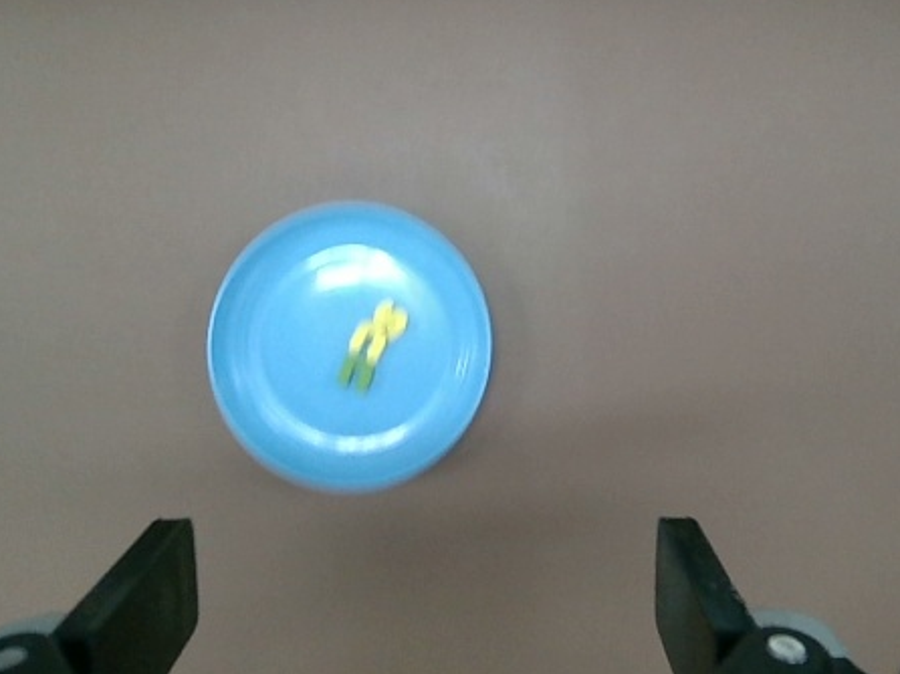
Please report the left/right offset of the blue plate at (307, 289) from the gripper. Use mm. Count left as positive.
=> 114
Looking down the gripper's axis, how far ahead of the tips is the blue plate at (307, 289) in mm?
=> 402
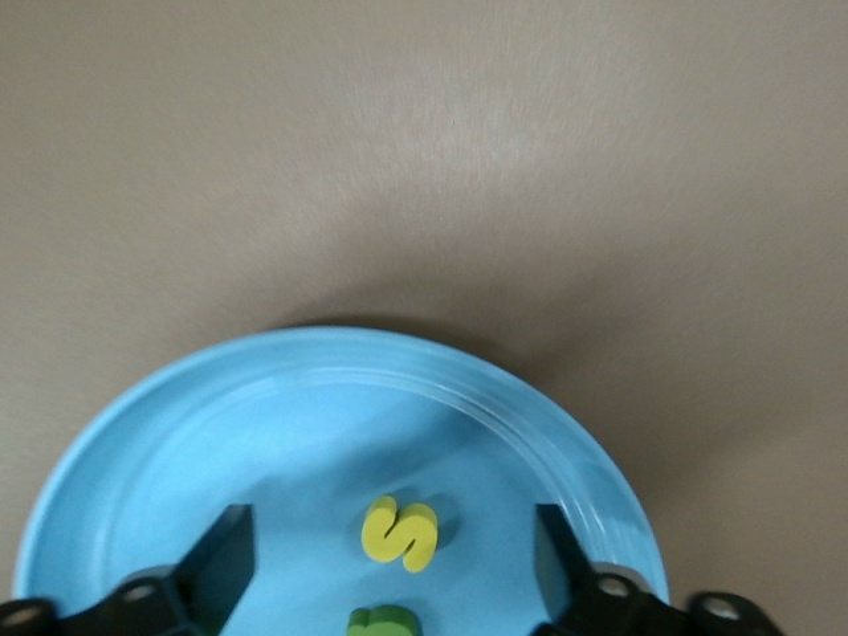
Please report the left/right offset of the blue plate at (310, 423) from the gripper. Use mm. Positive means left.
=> 27
